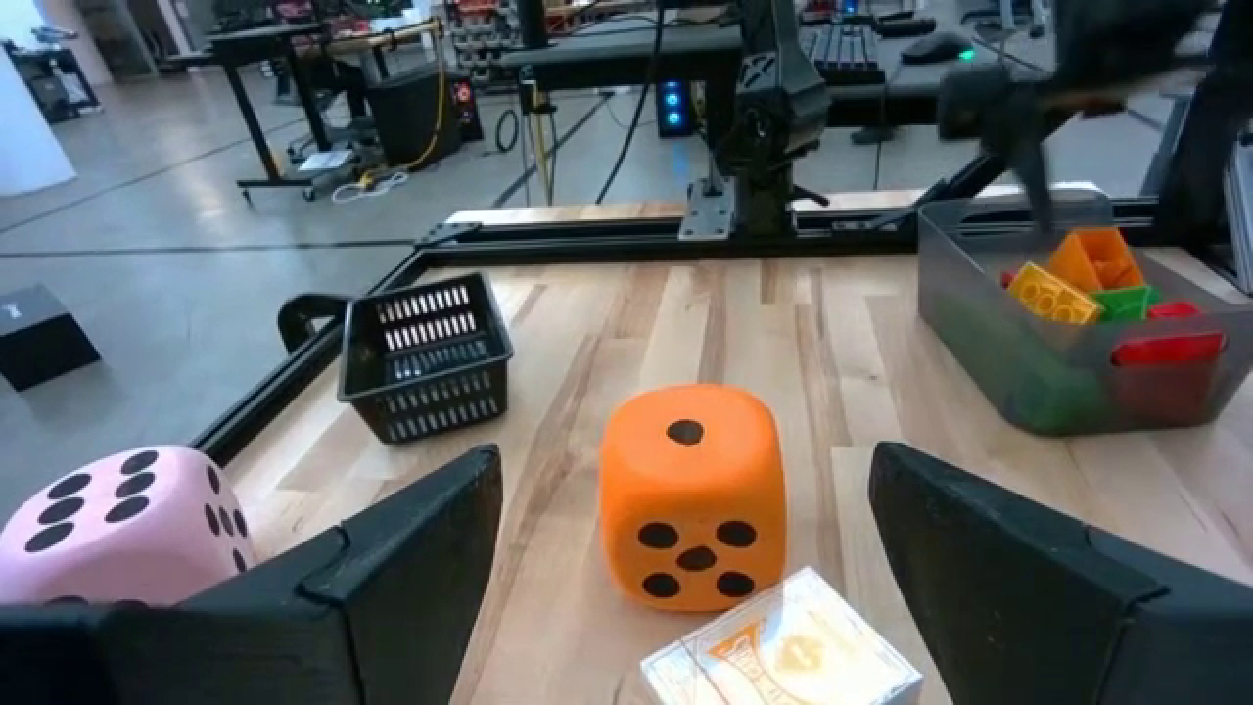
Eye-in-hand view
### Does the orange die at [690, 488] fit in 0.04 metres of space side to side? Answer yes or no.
No.

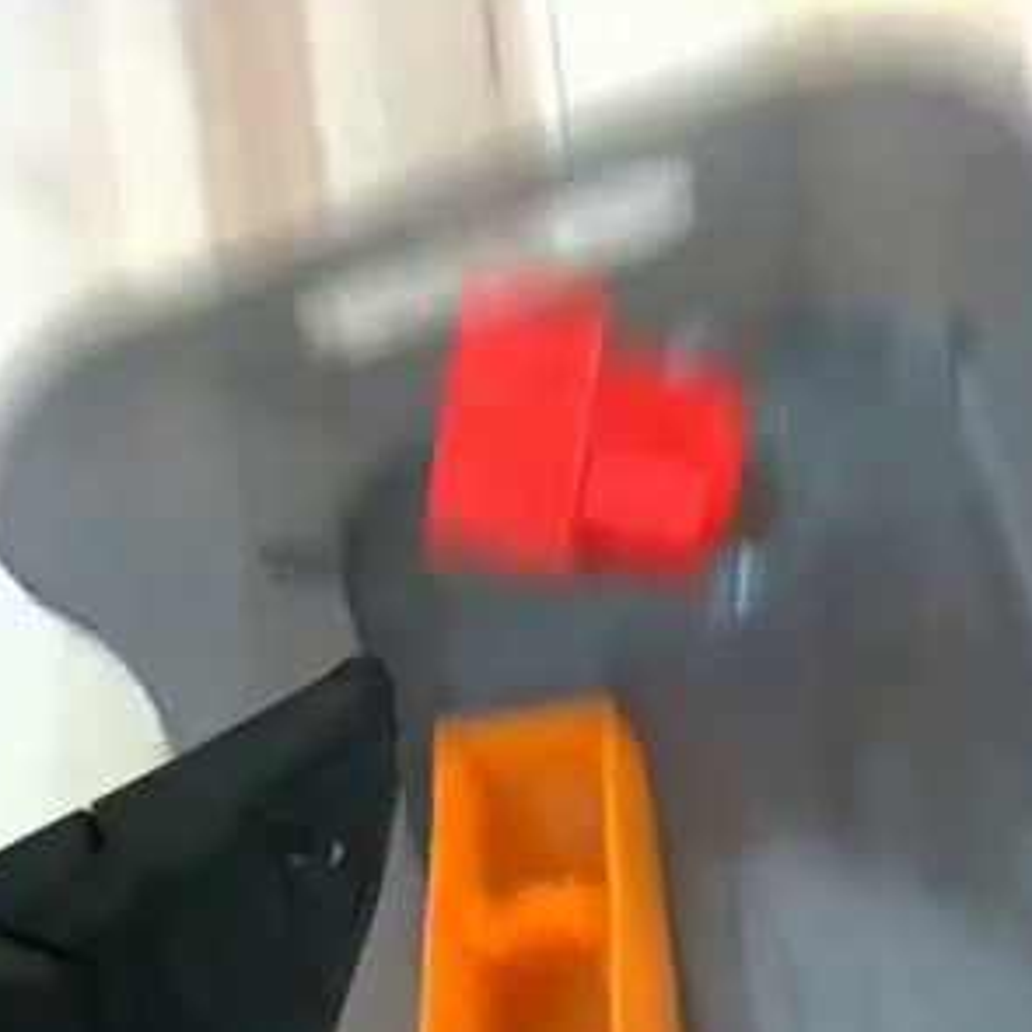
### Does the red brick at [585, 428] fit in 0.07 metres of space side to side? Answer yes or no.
Yes.

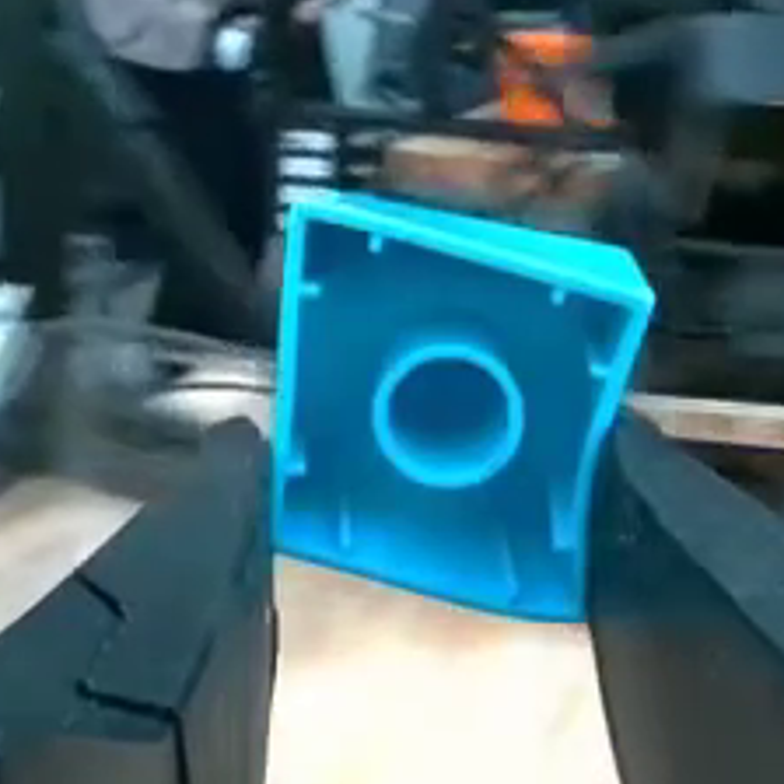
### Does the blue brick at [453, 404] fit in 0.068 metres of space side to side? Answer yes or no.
Yes.

